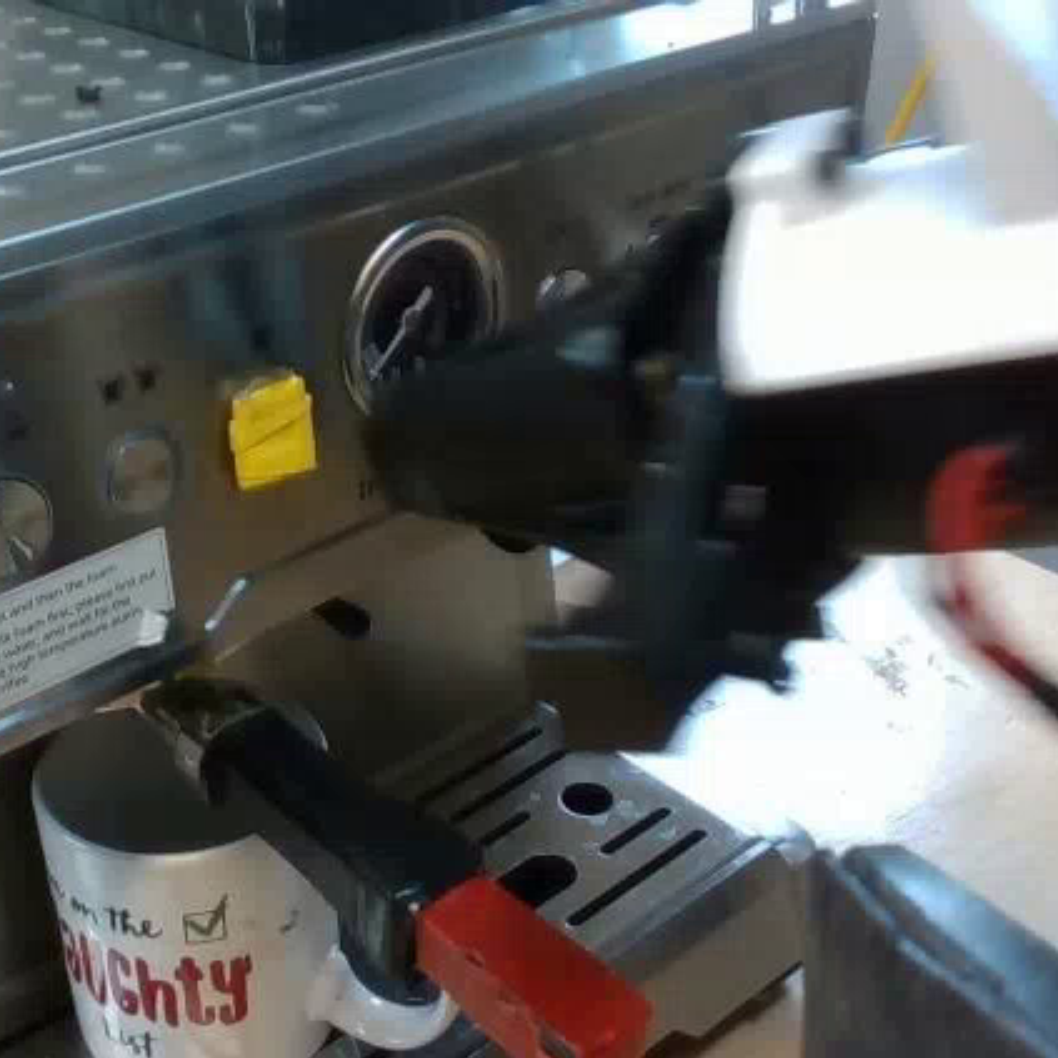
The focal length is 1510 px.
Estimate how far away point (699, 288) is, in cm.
27.1
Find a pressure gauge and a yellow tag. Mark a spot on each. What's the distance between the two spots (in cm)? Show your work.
Pressure gauge: pixel (426, 301), depth ≈ 32.2 cm
Yellow tag: pixel (271, 426), depth ≈ 30.5 cm
Gap across the image ≈ 4.3 cm
Depth gap = 32.2 - 30.5 = 1.7 cm
Straight-line distance = √(gap across the image² + depth gap²) = √(4.3² + 1.7²) = 4.6 cm
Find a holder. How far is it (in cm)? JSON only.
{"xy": [201, 714], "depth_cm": 35.1}
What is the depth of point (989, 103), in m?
0.219
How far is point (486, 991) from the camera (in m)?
0.288
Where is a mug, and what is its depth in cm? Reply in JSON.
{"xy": [163, 939], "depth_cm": 39.8}
